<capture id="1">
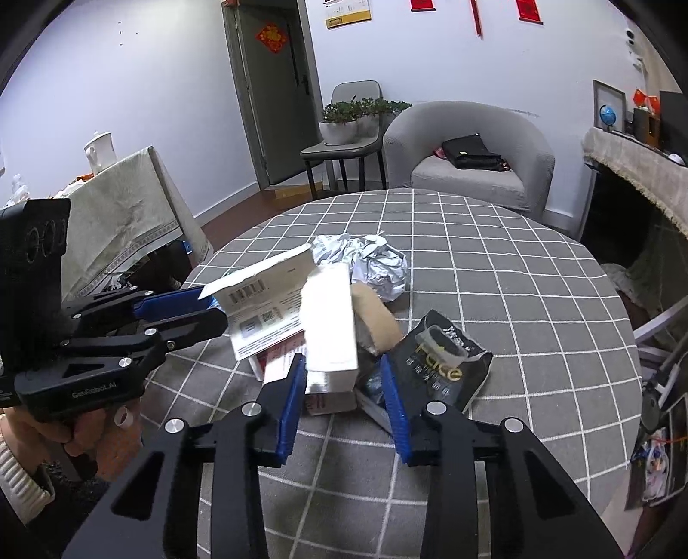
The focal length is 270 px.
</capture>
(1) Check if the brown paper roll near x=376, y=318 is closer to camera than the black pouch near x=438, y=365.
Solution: no
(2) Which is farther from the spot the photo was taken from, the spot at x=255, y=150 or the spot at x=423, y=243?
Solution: spot at x=255, y=150
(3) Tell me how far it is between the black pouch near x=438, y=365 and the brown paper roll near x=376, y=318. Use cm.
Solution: 5.2
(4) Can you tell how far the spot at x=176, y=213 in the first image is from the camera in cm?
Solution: 62.1
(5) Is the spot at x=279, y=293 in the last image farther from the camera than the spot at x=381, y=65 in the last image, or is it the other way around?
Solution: spot at x=381, y=65 in the last image
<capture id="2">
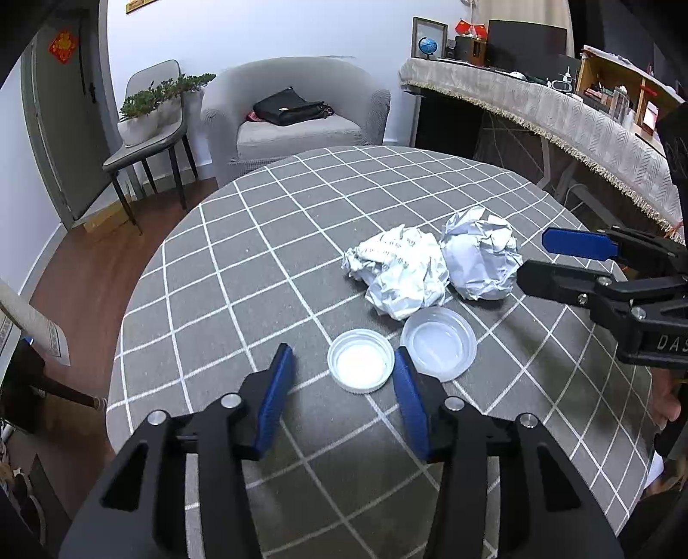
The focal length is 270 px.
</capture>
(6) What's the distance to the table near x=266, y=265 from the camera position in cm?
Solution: 17.0
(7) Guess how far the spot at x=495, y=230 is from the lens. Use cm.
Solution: 12.4
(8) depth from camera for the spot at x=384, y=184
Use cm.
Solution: 24.7
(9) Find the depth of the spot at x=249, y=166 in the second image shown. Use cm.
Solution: 86.6
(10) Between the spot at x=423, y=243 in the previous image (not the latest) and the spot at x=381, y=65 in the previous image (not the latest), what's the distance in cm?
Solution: 161.1
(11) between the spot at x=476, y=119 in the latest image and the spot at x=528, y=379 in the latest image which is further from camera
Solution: spot at x=476, y=119 in the latest image
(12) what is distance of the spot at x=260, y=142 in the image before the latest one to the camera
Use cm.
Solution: 212.6
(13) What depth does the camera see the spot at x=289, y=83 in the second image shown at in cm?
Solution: 104.0
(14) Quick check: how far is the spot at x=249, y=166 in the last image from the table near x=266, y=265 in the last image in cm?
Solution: 86.5
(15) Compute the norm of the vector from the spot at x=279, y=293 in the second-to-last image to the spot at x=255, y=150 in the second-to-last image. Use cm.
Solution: 248.2
